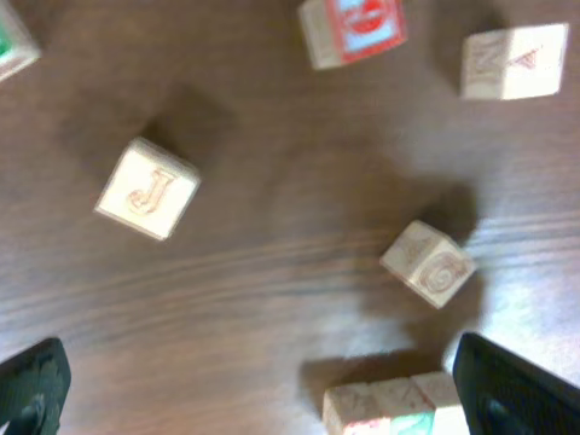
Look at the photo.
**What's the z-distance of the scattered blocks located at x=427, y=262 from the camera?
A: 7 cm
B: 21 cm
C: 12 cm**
B

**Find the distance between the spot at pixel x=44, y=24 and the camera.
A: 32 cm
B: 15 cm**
B

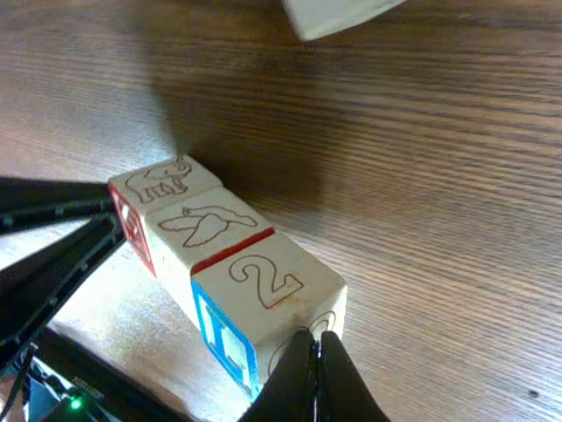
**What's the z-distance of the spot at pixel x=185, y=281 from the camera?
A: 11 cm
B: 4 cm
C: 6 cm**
A

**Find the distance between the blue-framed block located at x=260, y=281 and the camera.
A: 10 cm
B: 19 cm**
A

